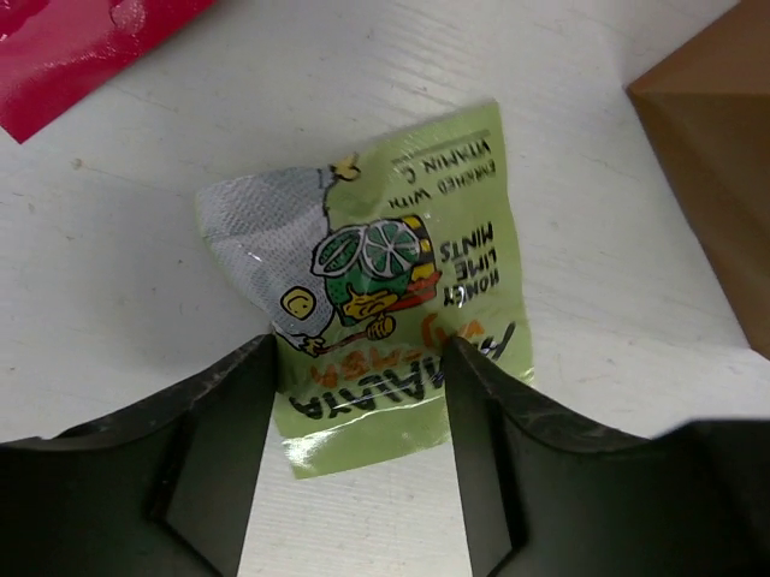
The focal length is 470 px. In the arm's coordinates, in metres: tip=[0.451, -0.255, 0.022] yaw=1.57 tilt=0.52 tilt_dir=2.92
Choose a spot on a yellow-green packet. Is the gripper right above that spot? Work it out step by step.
Yellow-green packet: pixel (385, 301)
Spot straight below the gripper: (358, 346)
Gap right in the image ≈ 0.007 m
Gap up in the image ≈ 0.020 m
Image right, in the arm's axes = (cos(yaw), sin(yaw)) = (cos(1.57), sin(1.57)) = (0.001, 1.000)
Image up, in the arm's axes = (-sin(yaw), cos(yaw)) = (-1.000, 0.001)
Move = gap right × image right + gap up × image up = 0.007 × (0.001, 1.000) + 0.020 × (-1.000, 0.001) = (-0.020, 0.007) m
New position = tip + move = (0.451, -0.255) + (-0.020, 0.007) = (0.431, -0.248) m
Length of the move = √((-0.020)² + 0.007²) = 0.021 m
Lined up (within 0.02 m)? 0.021 ≥ 0.02, so no
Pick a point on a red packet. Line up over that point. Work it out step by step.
Red packet: pixel (72, 48)
Spot straight below the gripper: (358, 346)
Gap right in the image ≈ -0.067 m
Gap up in the image ≈ 0.084 m
Image right, in the arm's axes = (cos(yaw), sin(yaw)) = (cos(1.57), sin(1.57)) = (0.001, 1.000)
Image up, in the arm's axes = (-sin(yaw), cos(yaw)) = (-1.000, 0.001)
Move = gap right × image right + gap up × image up = -0.067 × (0.001, 1.000) + 0.084 × (-1.000, 0.001) = (-0.084, -0.067) m
New position = tip + move = (0.451, -0.255) + (-0.084, -0.067) = (0.367, -0.322) m
Length of the move = √((-0.084)² + (-0.067)²) = 0.107 m
Lined up before the move (within 0.02 m)? 0.107 ≥ 0.02, so no
